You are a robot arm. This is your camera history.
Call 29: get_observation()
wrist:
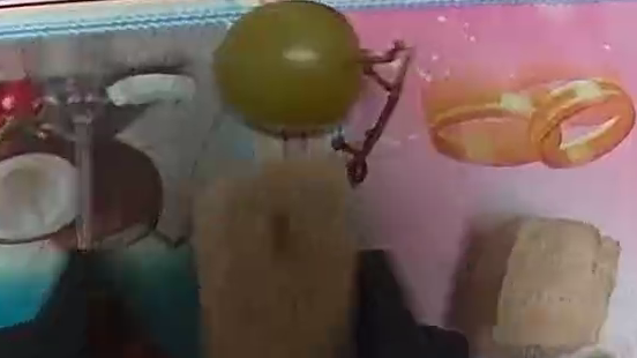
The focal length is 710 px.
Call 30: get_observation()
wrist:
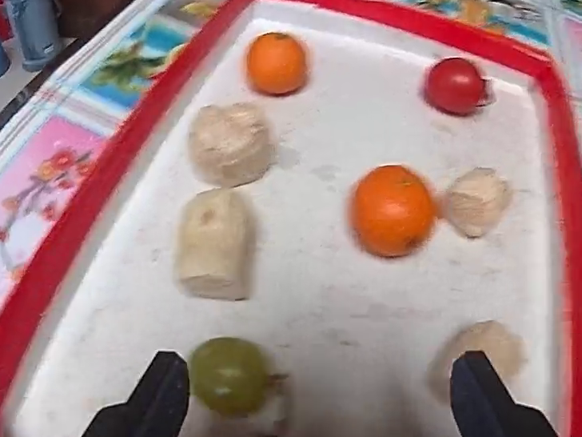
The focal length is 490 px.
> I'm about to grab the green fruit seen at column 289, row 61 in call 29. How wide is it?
about 1.1 in
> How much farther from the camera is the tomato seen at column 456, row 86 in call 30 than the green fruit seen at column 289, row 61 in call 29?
4.6 in
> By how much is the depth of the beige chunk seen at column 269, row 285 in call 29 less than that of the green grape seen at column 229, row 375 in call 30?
1.4 in
